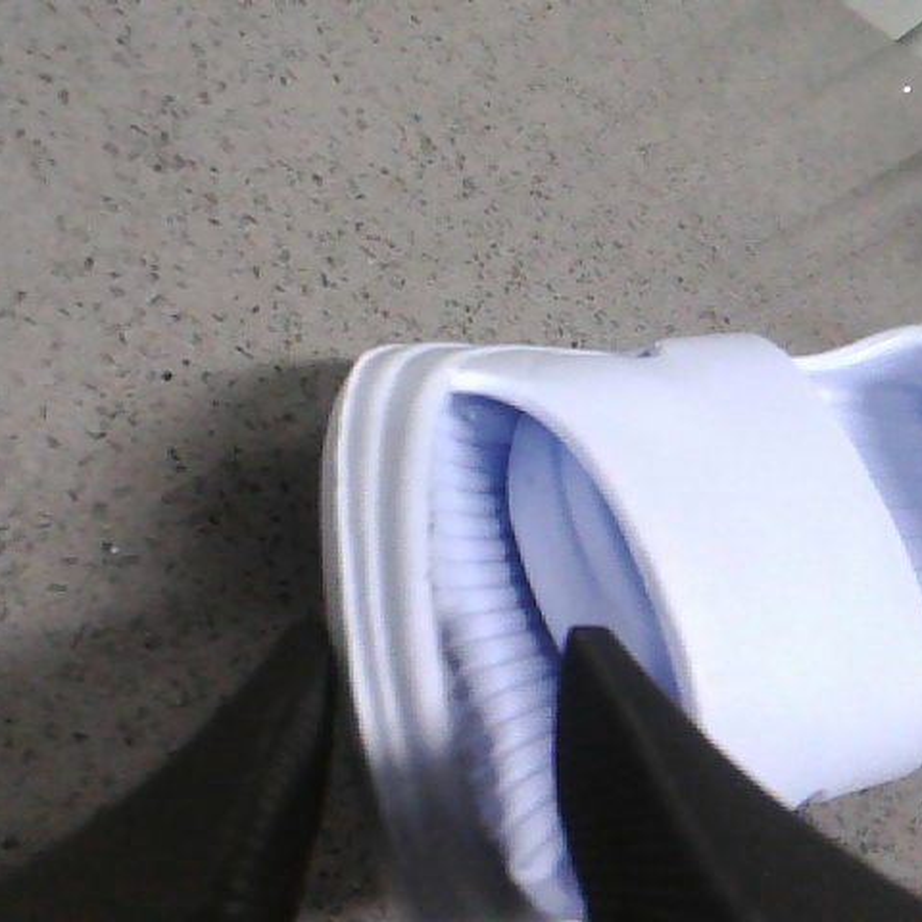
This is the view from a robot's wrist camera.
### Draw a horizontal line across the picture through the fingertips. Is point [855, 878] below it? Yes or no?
yes

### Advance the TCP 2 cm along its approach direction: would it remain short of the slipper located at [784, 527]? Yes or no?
yes

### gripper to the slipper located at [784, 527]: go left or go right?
right

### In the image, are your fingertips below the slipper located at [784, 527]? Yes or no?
yes

